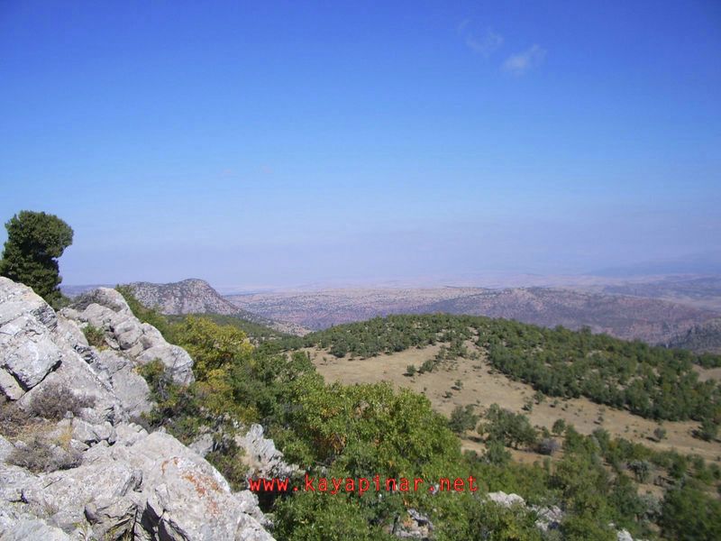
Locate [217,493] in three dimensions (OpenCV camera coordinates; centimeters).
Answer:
(-435, 680, 1312)

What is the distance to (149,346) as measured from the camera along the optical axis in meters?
29.2

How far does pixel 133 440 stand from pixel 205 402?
26.1 ft

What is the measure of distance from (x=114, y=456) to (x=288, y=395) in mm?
12142

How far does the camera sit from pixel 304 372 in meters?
32.8

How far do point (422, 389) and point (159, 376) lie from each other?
146 feet

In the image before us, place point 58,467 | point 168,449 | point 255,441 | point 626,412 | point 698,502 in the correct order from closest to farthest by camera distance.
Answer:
point 58,467
point 168,449
point 255,441
point 698,502
point 626,412

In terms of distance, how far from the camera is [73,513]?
457 inches

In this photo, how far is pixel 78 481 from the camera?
12266mm

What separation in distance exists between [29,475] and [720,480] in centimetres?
5699

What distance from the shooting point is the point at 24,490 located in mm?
11492

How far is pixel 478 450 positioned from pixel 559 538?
22083mm

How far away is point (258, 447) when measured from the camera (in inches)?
1009

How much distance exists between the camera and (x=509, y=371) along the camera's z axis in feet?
233

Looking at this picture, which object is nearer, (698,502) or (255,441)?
(255,441)

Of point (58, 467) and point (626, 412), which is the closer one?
point (58, 467)

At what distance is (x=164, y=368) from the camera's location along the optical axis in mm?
26344

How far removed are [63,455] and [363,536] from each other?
974 cm

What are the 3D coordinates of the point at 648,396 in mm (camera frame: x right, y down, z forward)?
(43467, 18979, 65000)

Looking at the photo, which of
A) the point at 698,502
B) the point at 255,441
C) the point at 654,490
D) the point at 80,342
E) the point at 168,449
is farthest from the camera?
the point at 654,490

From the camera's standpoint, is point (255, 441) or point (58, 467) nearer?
point (58, 467)

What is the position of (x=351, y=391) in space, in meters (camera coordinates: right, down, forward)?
(-0.45, 5.82, 20.67)

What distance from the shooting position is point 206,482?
1318 cm
